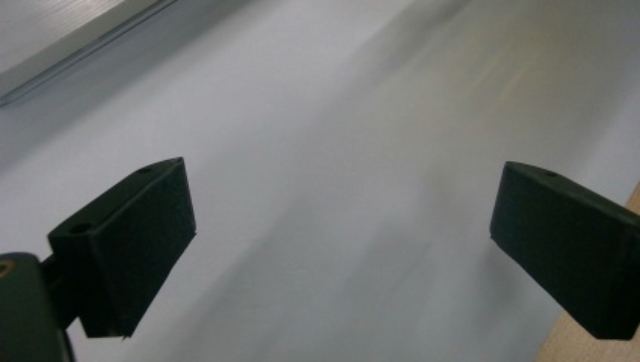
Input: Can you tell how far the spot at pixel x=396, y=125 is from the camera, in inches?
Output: 5.8 in.
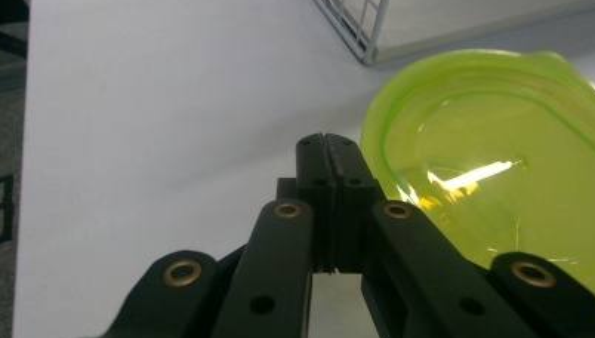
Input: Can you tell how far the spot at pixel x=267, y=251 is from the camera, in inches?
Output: 2.6 in.
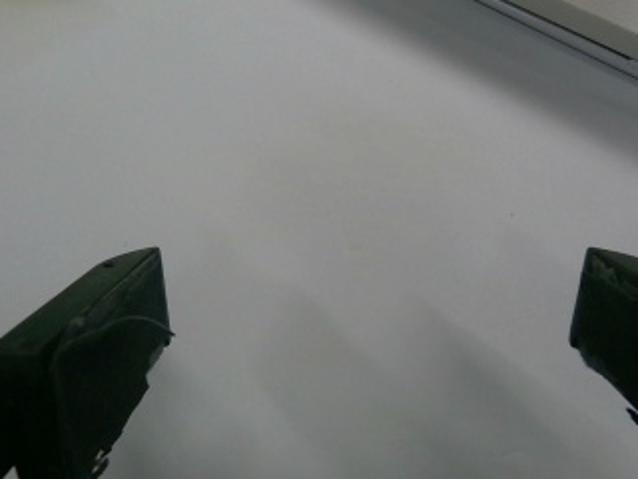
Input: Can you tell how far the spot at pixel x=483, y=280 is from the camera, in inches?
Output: 5.4 in.
